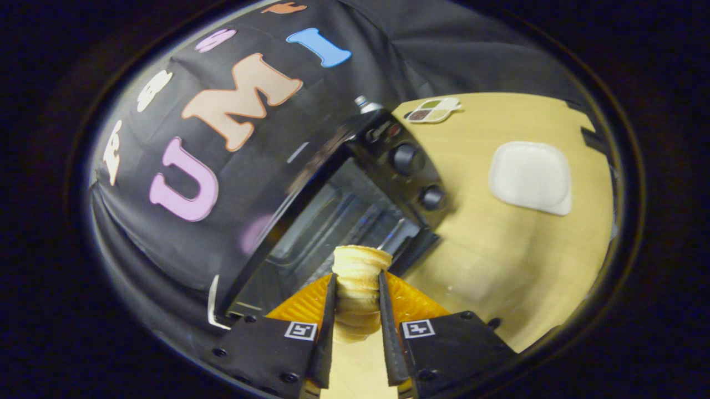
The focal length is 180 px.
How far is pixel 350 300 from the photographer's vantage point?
0.11 metres

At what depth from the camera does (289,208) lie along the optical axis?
0.13 metres

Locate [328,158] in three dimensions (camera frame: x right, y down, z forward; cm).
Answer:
(-2.4, -4.3, 13.5)

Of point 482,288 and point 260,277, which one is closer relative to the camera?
point 482,288

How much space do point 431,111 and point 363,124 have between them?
1.464 ft

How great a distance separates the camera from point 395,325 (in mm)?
68

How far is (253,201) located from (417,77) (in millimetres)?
985

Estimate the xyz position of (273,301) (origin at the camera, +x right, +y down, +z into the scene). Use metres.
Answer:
(-0.127, 0.161, 0.212)

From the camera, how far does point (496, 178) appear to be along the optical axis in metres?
0.21

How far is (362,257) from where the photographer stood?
0.13 metres

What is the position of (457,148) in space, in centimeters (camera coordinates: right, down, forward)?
(19.3, -13.2, 30.4)

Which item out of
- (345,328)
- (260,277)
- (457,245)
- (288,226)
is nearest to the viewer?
(345,328)

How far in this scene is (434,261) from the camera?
208 millimetres

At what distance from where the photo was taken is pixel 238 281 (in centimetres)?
12.2

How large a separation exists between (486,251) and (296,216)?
0.685 feet

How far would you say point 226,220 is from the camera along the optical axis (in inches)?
20.58

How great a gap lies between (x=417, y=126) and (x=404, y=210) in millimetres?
391

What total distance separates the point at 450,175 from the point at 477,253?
161 mm

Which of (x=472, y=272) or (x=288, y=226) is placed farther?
(x=472, y=272)

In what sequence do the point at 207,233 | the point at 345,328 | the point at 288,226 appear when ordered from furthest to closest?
the point at 207,233, the point at 288,226, the point at 345,328

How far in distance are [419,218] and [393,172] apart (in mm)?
76

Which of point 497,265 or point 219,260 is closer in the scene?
point 497,265

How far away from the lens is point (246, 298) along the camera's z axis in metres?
0.18
